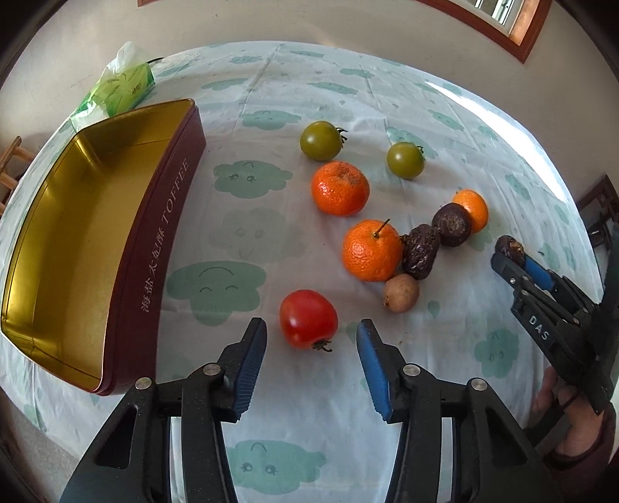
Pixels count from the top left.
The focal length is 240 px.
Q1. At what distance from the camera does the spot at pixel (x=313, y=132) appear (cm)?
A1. Roughly 17.8 cm.

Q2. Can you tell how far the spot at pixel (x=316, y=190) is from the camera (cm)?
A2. Roughly 16.3 cm.

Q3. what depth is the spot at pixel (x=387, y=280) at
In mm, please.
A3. Roughly 148 mm.

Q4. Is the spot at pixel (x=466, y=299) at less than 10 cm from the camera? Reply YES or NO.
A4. NO.

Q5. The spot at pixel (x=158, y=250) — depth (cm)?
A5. Roughly 13.3 cm.

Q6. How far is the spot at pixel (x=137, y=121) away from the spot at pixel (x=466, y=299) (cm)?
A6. Roughly 34.4 cm.

